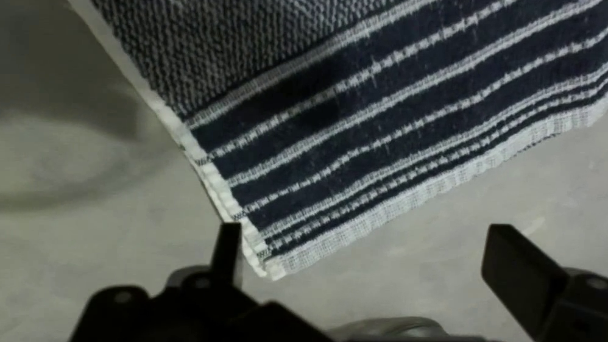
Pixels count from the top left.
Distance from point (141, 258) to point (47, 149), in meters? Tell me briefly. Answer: Approximately 0.084m.
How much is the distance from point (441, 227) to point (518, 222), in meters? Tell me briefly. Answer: Around 0.059m.
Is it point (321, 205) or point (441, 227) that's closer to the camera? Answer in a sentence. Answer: It's point (321, 205).
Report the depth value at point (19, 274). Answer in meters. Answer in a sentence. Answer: It's about 0.242m away.
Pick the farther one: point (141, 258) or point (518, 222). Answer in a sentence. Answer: Point (518, 222) is farther.
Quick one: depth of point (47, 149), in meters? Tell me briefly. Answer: Roughly 0.207m.
